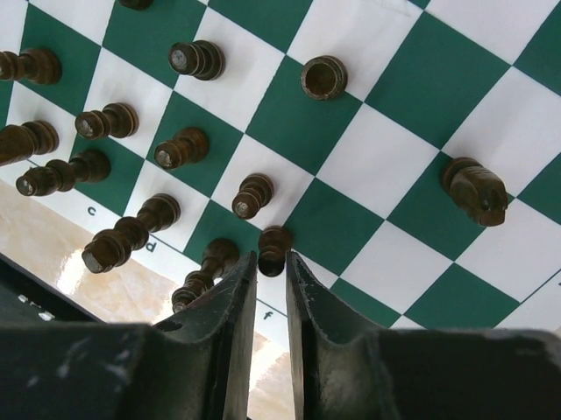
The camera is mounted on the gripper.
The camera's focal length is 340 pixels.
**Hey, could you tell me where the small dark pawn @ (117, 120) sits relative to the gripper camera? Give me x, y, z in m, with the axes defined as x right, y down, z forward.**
(-0.071, -0.041, 0.149)

